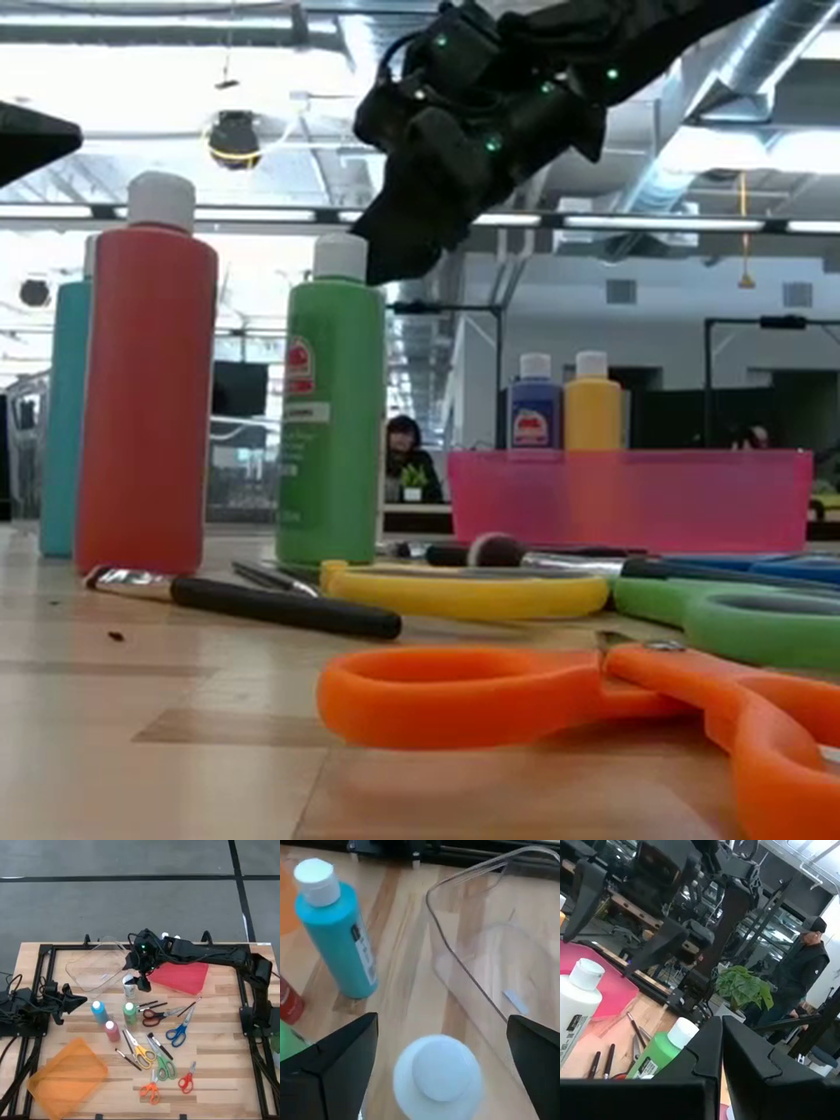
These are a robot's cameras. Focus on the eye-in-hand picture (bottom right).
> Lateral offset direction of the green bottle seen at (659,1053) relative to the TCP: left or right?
left
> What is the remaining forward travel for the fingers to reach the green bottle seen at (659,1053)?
about 11.3 cm
